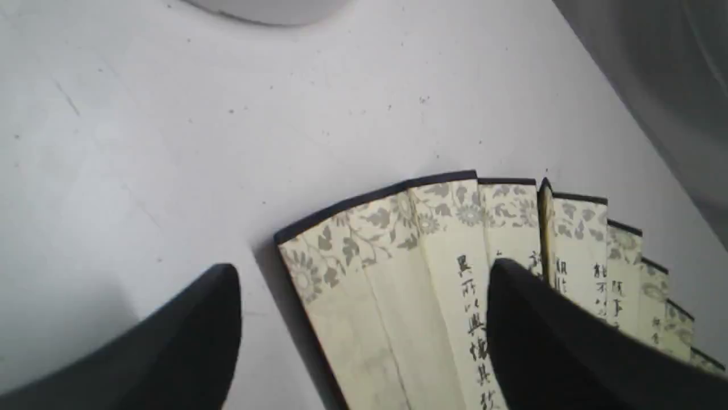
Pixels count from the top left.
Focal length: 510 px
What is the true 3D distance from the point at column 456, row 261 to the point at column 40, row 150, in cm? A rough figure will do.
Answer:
16
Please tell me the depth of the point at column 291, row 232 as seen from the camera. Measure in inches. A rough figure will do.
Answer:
7
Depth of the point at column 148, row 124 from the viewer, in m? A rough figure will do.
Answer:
0.15
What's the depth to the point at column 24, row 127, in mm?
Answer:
131
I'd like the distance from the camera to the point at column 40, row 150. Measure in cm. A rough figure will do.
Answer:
13
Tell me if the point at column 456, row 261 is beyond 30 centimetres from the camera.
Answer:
No
